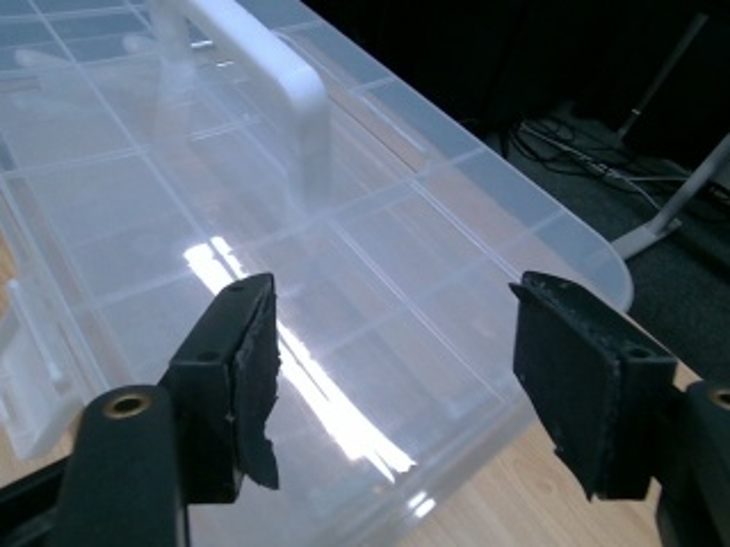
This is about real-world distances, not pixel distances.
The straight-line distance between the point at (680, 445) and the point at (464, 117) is 168.6 centimetres.
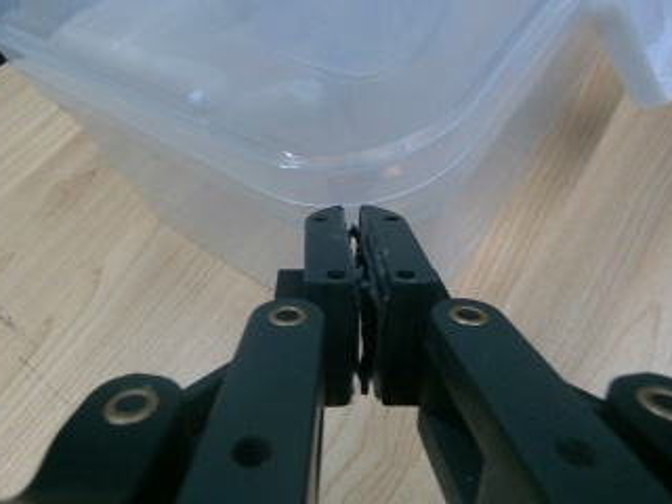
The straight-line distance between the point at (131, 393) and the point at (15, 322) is 21.1 centimetres.
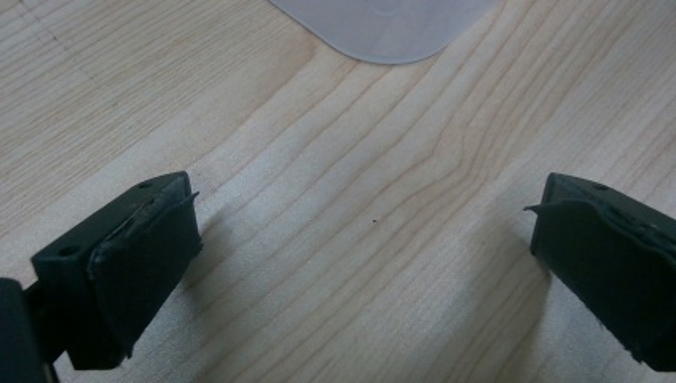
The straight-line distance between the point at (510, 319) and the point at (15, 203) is 14.1 centimetres.
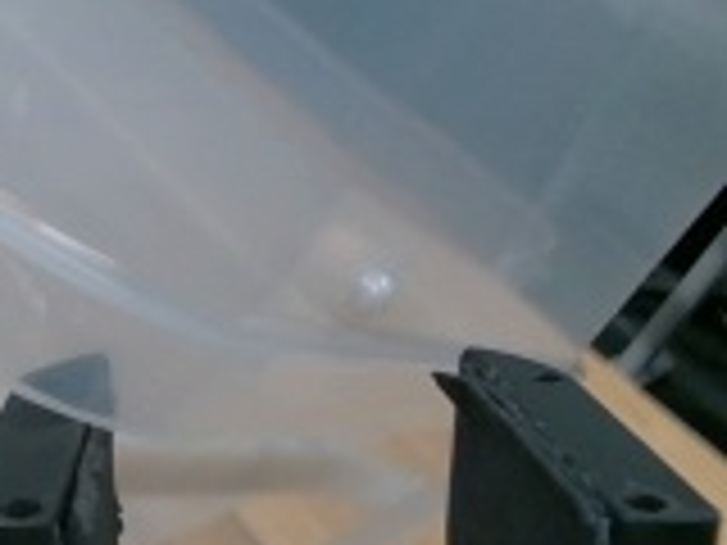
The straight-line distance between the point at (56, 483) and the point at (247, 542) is 22.3 centimetres.
